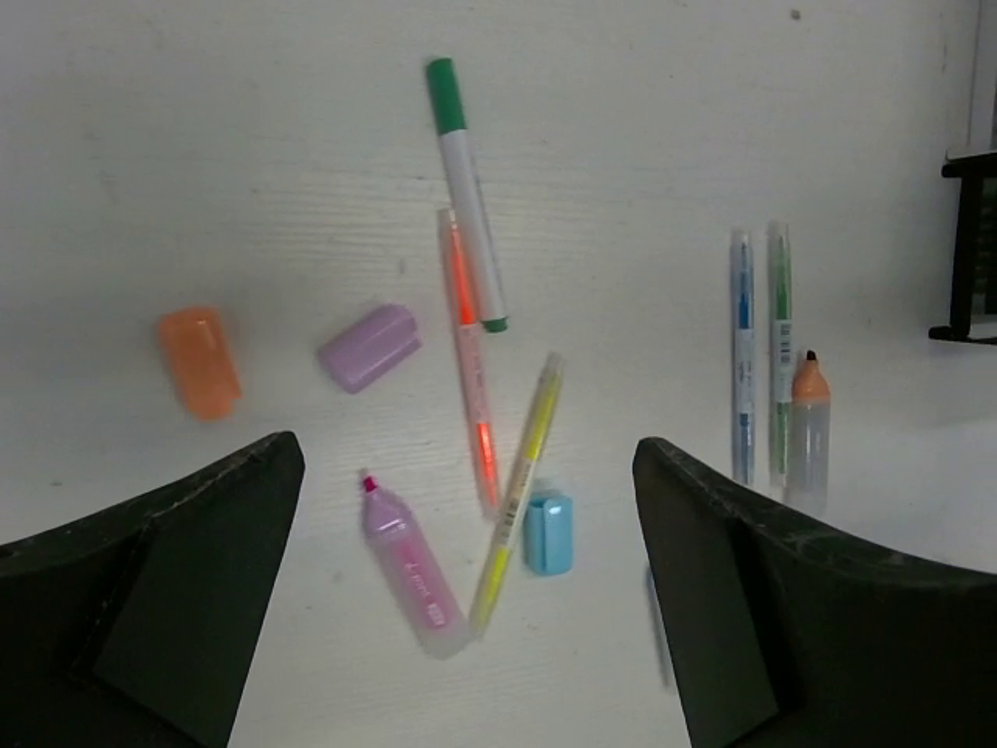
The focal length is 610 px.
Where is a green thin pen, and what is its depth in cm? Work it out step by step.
Location: (781, 273)
Opposite edges: (779, 221), (782, 485)
Apparent size = √((782 - 779)² + (485 - 221)²) = 264 px
True size ≈ 15.5 cm
Depth = focal length · true size / apparent size = 610 · 15.5 / 264 = 35.8 cm
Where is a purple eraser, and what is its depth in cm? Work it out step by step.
Location: (365, 351)
Opposite edges: (332, 374), (413, 318)
Apparent size = √((413 - 332)² + (374 - 318)²) = 98 px
True size ≈ 4.3 cm
Depth = focal length · true size / apparent size = 610 · 4.3 / 98 = 26.8 cm
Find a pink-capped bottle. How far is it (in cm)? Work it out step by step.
Location: (396, 538)
Opposite edges: (387, 576), (432, 554)
Apparent size = √((432 - 387)² + (576 - 554)²) = 50 px
True size ≈ 2.4 cm
Depth = focal length · true size / apparent size = 610 · 2.4 / 50 = 29.3 cm
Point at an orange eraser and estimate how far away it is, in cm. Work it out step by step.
Location: (192, 335)
Opposite edges: (183, 309), (217, 417)
Apparent size = √((217 - 183)² + (417 - 309)²) = 113 px
True size ≈ 4.6 cm
Depth = focal length · true size / apparent size = 610 · 4.6 / 113 = 24.8 cm
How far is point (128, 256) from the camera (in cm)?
24.5
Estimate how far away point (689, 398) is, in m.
0.34
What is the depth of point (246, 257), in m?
0.26
